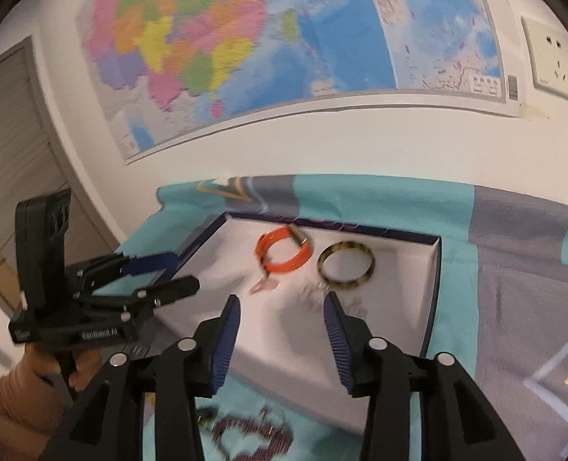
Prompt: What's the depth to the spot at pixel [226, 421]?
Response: 0.145 m

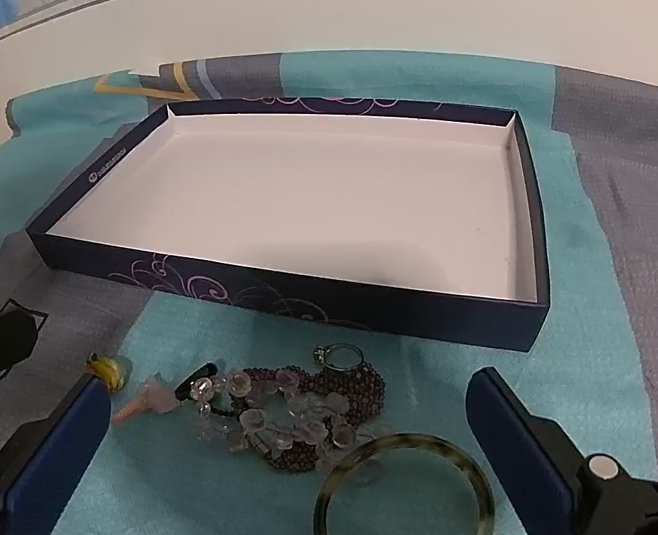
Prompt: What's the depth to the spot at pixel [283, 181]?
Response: 0.293 m

